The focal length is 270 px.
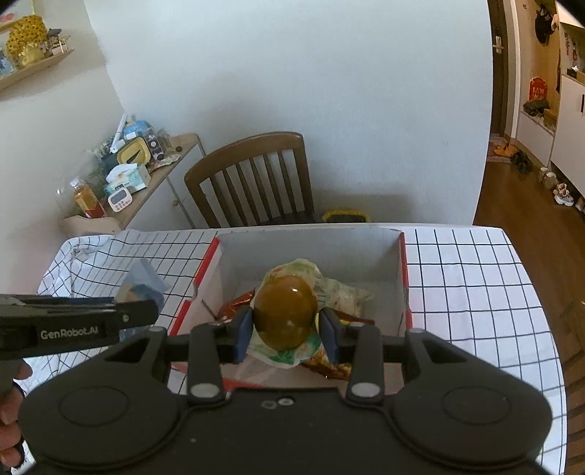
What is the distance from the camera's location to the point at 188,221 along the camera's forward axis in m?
1.053

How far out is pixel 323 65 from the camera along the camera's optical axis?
2.704ft

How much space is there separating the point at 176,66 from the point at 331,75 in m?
0.637

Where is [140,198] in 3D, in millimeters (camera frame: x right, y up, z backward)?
(-492, 169, -810)

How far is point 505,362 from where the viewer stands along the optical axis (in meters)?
0.262

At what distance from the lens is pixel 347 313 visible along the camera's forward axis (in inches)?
13.88

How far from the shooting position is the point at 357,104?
0.914 meters

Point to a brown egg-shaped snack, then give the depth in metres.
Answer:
(285, 316), 0.127 metres

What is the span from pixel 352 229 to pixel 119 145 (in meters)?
1.029

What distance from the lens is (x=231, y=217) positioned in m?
1.070

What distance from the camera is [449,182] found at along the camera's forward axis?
106.3cm

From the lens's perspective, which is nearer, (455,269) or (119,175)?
(455,269)

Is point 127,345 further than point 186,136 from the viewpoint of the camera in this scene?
No

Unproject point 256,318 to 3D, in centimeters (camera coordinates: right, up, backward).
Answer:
(-1.6, -3.5, -13.2)

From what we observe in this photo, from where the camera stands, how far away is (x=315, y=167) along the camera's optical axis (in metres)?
1.156

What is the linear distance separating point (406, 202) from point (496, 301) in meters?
0.951

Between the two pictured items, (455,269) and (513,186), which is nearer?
(455,269)

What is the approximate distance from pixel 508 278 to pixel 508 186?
1.946 metres
